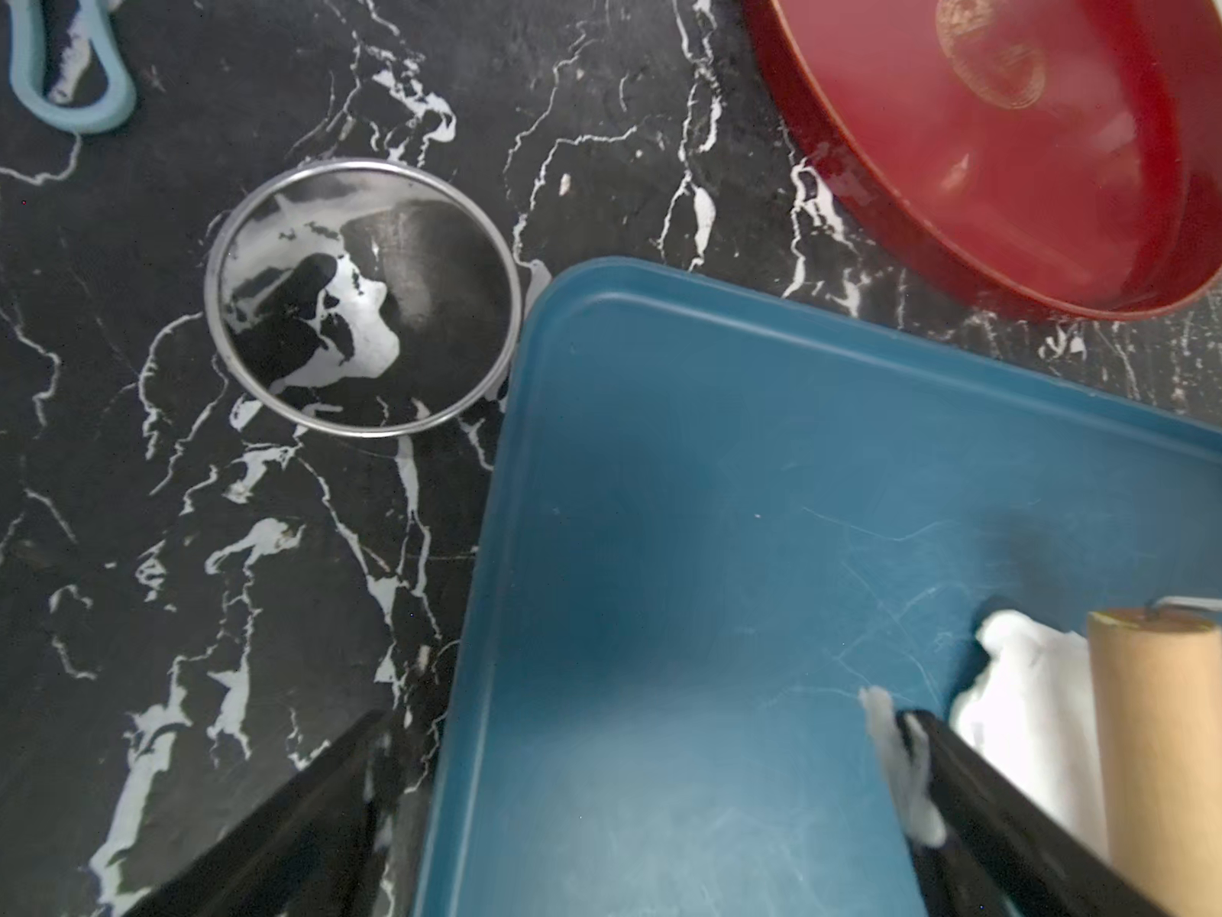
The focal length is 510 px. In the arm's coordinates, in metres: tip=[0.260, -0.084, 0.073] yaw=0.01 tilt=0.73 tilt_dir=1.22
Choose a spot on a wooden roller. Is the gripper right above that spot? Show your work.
Wooden roller: pixel (1158, 657)
Where the gripper would land: (589, 669)
Gap right in the picture ≈ 0.167 m
Gap up in the picture ≈ 0.001 m
Picture right, in the arm's axes = (cos(yaw), sin(yaw)) = (cos(0.01), sin(0.01)) = (1.000, 0.010)
Picture up, in the arm's axes = (-sin(yaw), cos(yaw)) = (-0.010, 1.000)
Move = gap right * picture right + gap up * picture up = 0.167 * (1.000, 0.010) + 0.001 * (-0.010, 1.000) = (0.167, 0.003) m
Goal = tip + move = (0.260, -0.084) + (0.167, 0.003) = (0.427, -0.081) m
Distance to move = sqrt(0.167^2 + 0.003^2) = 0.167 m
Lined up (within 0.02 m)? 0.167 >= 0.02, so no
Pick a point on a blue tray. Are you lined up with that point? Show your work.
Blue tray: pixel (782, 485)
Where the gripper would land: (589, 669)
Gap right in the picture ≈ 0.069 m
Gap up in the picture ≈ 0.054 m
Picture right, in the arm's axes = (cos(yaw), sin(yaw)) = (cos(0.01), sin(0.01)) = (1.000, 0.010)
Picture up, in the arm's axes = (-sin(yaw), cos(yaw)) = (-0.010, 1.000)
Move = gap right * picture right + gap up * picture up = 0.069 * (1.000, 0.010) + 0.054 * (-0.010, 1.000) = (0.068, 0.055) m
Goal = tip + move = (0.260, -0.084) + (0.068, 0.055) = (0.328, -0.029) m
Distance to move = sqrt(0.068^2 + 0.055^2) = 0.087 m
Lined up (within 0.02 m)? 0.087 >= 0.02, so no
